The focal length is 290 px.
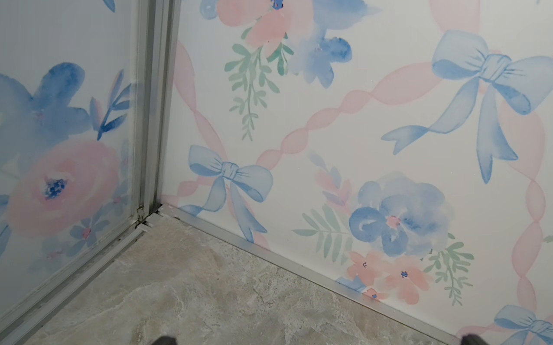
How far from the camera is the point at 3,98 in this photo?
0.966 ft

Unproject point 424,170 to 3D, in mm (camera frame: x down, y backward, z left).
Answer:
(-2, -379, -207)

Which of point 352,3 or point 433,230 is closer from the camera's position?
point 352,3

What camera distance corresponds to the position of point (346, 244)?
0.464 m

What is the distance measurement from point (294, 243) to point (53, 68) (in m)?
0.367

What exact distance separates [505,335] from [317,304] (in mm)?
336

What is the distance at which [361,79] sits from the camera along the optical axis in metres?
0.363

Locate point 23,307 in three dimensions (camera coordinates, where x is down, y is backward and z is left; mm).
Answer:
(150, -388, 294)

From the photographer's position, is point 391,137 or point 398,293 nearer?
point 391,137

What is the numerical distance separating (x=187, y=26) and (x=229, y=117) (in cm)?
12.0

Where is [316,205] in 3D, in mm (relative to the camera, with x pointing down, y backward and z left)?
(49, -454, -65)

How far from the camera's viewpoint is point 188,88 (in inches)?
17.64

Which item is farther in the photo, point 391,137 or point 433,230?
point 433,230

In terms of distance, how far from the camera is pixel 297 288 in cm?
45.1

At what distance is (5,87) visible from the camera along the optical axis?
0.293 meters

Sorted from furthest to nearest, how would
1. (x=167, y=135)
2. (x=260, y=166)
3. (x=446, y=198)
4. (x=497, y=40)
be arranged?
1. (x=167, y=135)
2. (x=260, y=166)
3. (x=446, y=198)
4. (x=497, y=40)

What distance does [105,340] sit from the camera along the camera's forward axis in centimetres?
33.8

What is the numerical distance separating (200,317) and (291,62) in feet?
1.072

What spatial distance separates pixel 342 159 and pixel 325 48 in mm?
141

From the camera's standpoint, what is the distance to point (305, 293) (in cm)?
44.6

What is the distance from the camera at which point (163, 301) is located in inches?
15.25

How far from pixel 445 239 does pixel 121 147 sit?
49.3cm

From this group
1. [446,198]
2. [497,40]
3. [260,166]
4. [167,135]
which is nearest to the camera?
[497,40]
